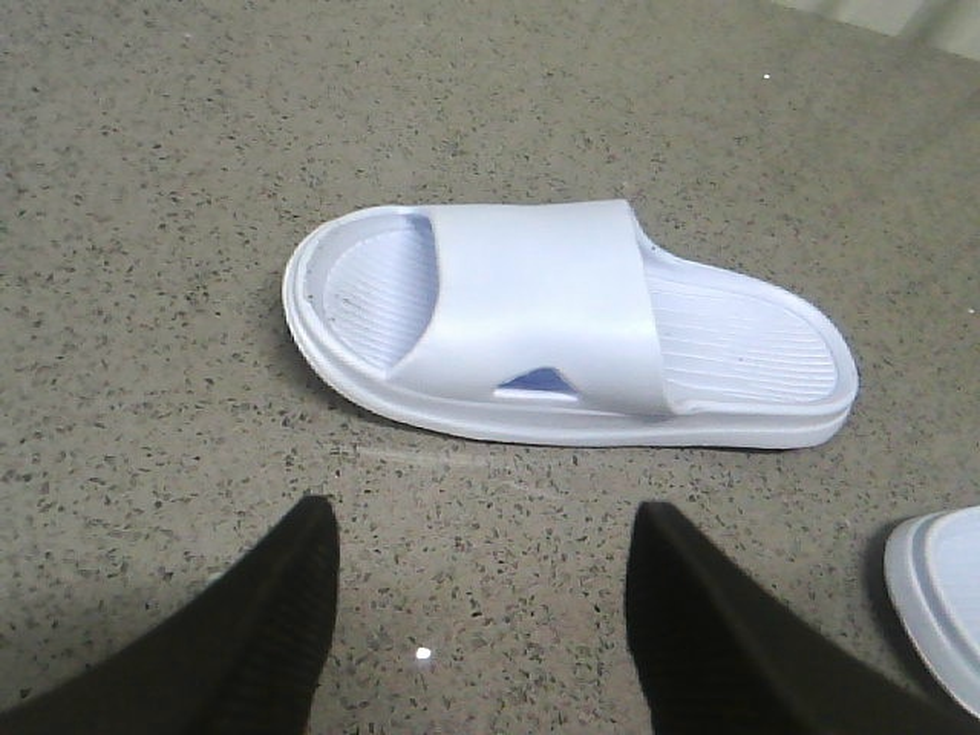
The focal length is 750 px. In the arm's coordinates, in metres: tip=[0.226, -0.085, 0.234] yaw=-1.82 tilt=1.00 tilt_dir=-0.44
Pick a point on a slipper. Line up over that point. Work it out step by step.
Slipper: pixel (498, 322)
Going straight down, the gripper lands at: (342, 697)
Error right in the image ≈ 0.030 m
Error up in the image ≈ 0.109 m
Image right, in the arm's axes = (cos(yaw), sin(yaw)) = (cos(-1.82), sin(-1.82)) = (-0.247, -0.969)
Image up, in the arm's axes = (-sin(yaw), cos(yaw)) = (0.969, -0.247)
Move = error right × image right + error up × image up = 0.030 × (-0.247, -0.969) + 0.109 × (0.969, -0.247) = (0.098, -0.056) m
Goal = tip + move = (0.226, -0.085) + (0.098, -0.056) = (0.324, -0.141) m
Length of the move = √(0.098² + (-0.056)²) = 0.113 m
Lined up before the move (within 0.02 m)? 0.113 ≥ 0.02, so no
